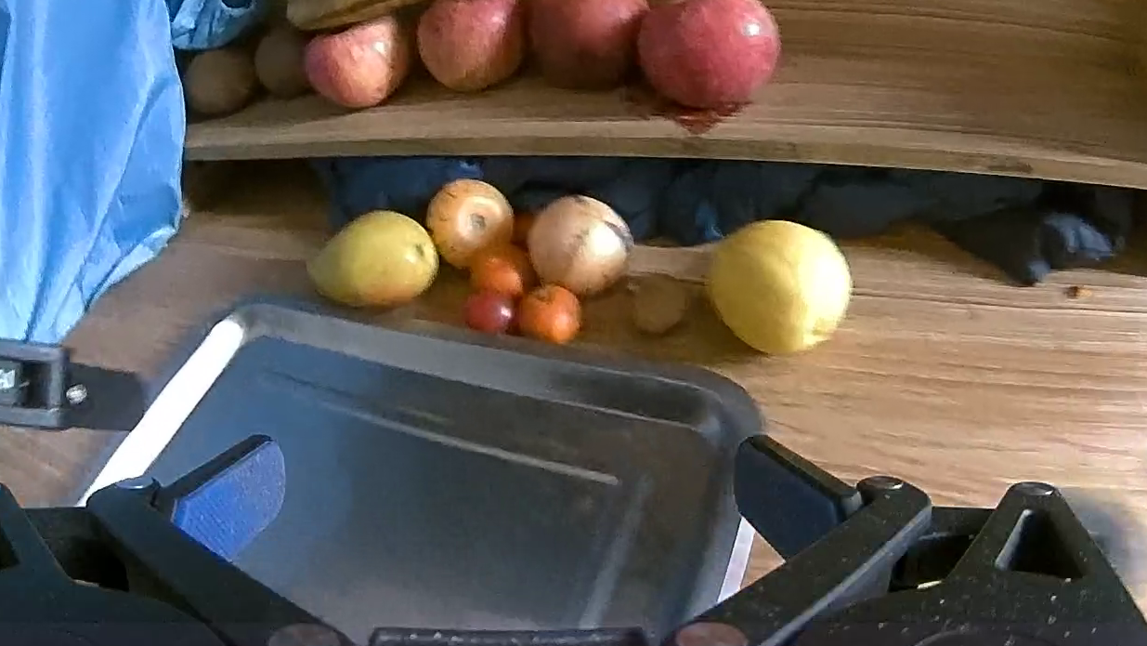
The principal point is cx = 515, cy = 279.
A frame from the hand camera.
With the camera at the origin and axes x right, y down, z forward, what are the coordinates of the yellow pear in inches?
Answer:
(-2.7, -0.3, 13.5)
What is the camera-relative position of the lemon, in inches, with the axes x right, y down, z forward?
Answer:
(4.2, 0.1, 10.2)
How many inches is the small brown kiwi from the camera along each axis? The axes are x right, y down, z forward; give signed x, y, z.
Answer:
(2.6, 0.5, 12.1)
